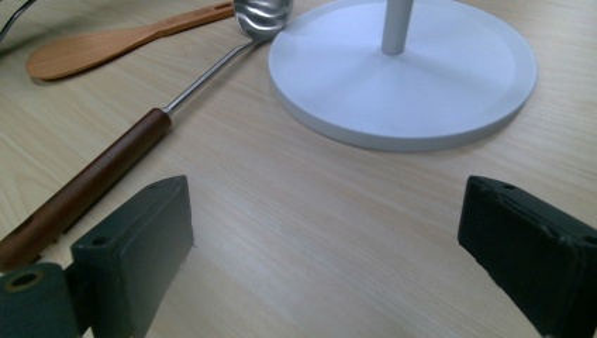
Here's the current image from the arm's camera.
Q1. How far from the camera would you say the brown wooden handle at 85,186 is? Use m. A rough figure will do. Just the number.
A1. 0.18

Q2. I want to know how far the surface at 466,123 is from the camera. Use m. A rough figure will do. Just the number.
A2. 0.19

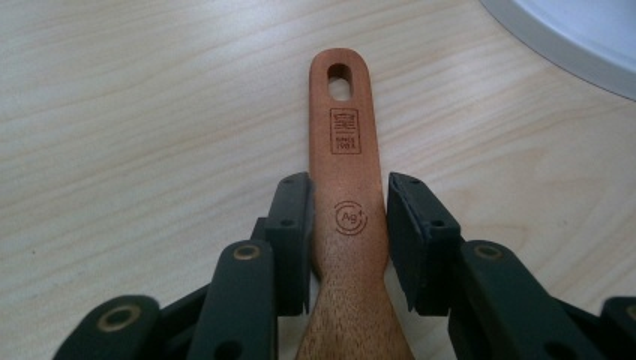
Q3. How far from the camera would you say the wooden spatula at 345,195 is? Use m. A rough figure will do. Just the number.
A3. 0.09

Q4. I want to know how far the surface at 77,180 is from the camera. Use m. A rough figure will do. Just the number.
A4. 0.11

